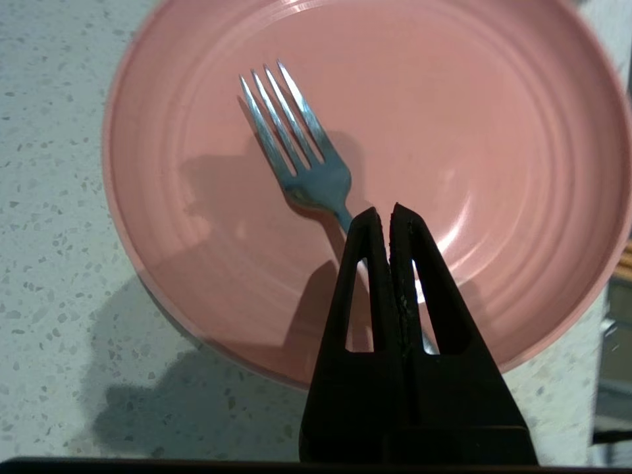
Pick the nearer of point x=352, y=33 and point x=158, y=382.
Point x=158, y=382
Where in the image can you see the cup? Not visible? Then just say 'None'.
None
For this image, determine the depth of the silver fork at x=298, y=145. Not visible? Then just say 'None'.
Approximately 18.1 centimeters
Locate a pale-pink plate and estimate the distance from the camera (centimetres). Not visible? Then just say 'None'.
x=482, y=131, 18.2 centimeters
